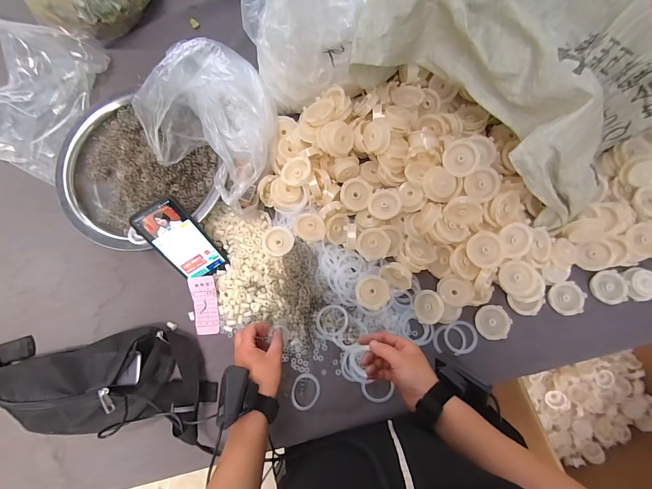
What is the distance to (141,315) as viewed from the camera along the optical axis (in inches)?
22.79

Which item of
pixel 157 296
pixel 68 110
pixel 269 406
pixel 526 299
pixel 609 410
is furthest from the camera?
pixel 609 410

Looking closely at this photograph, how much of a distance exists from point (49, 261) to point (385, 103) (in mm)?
680

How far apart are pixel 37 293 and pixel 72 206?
0.602ft

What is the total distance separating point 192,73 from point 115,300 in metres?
0.424

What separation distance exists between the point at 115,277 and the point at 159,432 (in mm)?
283

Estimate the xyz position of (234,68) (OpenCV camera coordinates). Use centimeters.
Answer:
(-15.2, -29.3, 53.3)

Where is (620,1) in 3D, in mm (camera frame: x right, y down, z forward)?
(378, -311, 411)

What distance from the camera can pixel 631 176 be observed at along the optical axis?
1.720ft

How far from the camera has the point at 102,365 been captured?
50.1cm

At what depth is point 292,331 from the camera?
0.547 metres

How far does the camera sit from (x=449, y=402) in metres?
0.369

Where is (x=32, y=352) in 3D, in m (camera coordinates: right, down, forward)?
(-0.527, 0.194, 0.576)

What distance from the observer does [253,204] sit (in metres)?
0.575

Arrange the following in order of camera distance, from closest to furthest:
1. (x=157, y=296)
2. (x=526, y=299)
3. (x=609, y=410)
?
(x=526, y=299) → (x=157, y=296) → (x=609, y=410)

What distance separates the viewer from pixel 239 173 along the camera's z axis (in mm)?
523

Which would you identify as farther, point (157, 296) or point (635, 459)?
point (635, 459)

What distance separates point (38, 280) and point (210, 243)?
0.347 meters

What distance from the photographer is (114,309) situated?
23.19 inches

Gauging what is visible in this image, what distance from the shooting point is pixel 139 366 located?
0.525 m

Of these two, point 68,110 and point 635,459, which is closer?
point 68,110

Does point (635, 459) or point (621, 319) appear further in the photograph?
point (635, 459)

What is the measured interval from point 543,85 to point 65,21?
84.4cm
